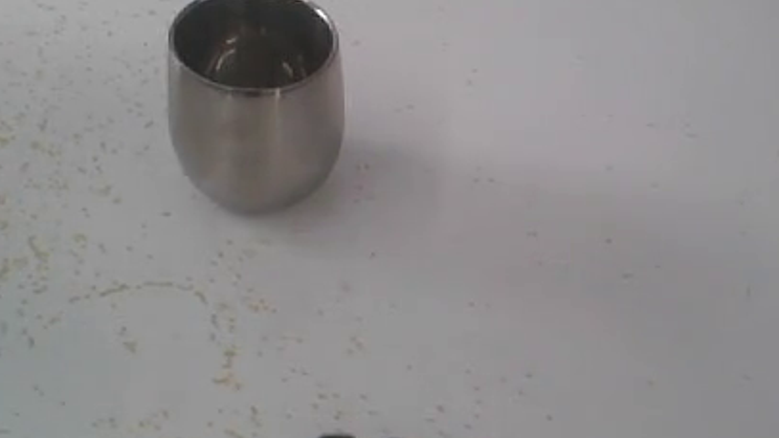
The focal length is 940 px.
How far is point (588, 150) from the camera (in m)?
0.451
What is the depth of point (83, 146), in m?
0.435
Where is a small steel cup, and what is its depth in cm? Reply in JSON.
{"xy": [253, 60], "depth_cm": 40.6}
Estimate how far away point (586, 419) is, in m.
0.357
